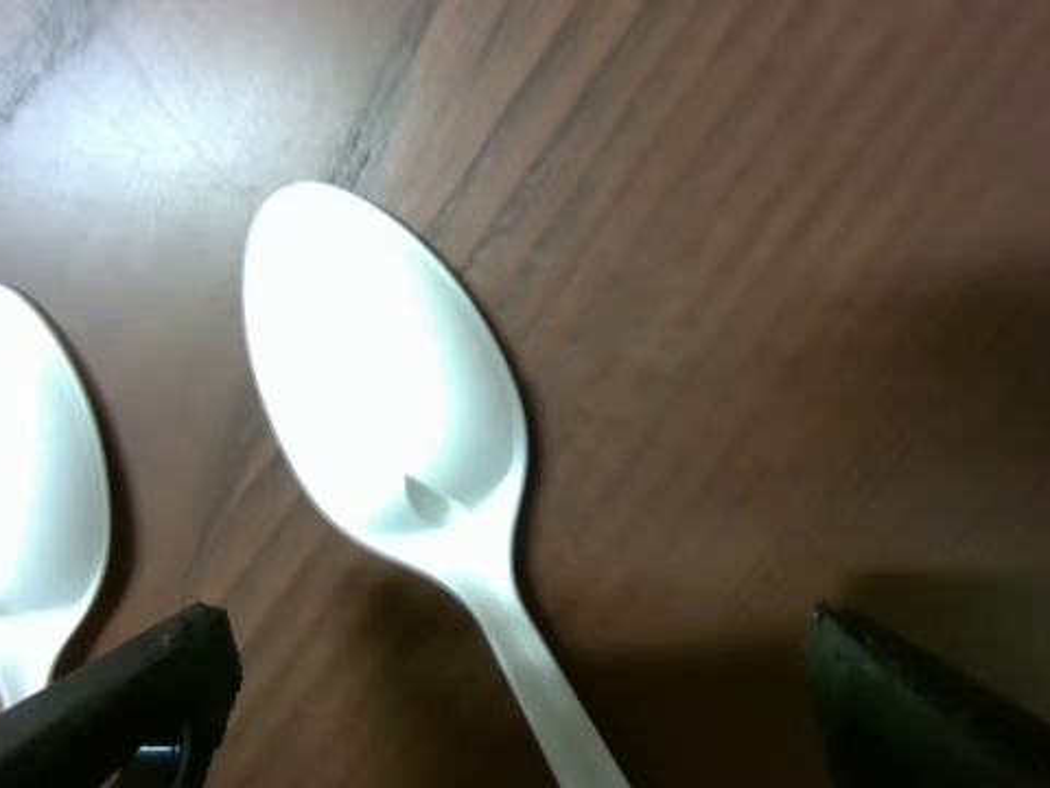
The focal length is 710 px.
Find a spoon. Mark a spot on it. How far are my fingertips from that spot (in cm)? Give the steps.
Where the fingertips would meet: pixel (505, 647), depth ≈ 9.5 cm
Spoon: pixel (383, 379), depth ≈ 11.0 cm
Forward = object depth - fingertip depth = 11.0 - 9.5 = 1.5 cm
Right of the fingertips ≈ -1.9 cm
Down from the fingertips ≈ -3.6 cm
Distance = √(forward² + right² + down²) = √(1.5² + (-1.9)² + (-3.6)²) = 4.3 cm
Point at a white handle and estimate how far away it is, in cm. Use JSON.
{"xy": [567, 736], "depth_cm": 12.3}
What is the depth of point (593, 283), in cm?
10.9
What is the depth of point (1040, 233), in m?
0.10
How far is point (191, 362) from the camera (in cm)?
11.4
